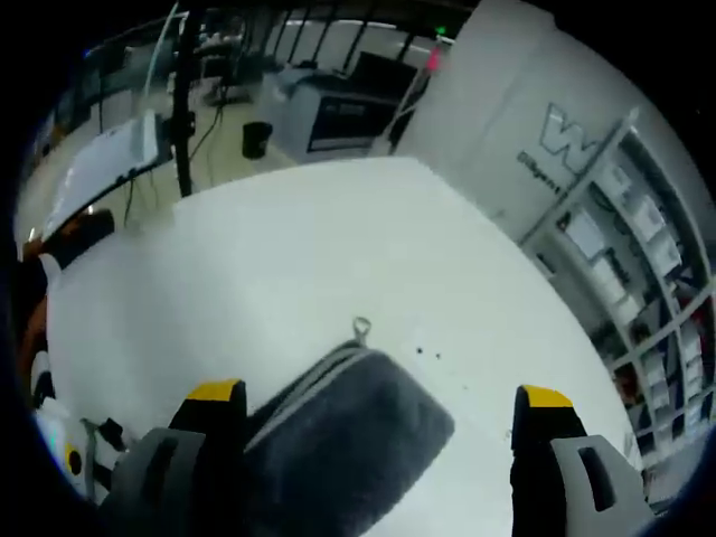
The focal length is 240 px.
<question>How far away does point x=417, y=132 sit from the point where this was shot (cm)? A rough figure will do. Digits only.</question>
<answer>206</answer>
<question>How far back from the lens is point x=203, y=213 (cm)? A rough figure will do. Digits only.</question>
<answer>33</answer>
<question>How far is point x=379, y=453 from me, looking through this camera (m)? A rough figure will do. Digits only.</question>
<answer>0.21</answer>
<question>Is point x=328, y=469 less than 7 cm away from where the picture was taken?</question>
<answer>no</answer>
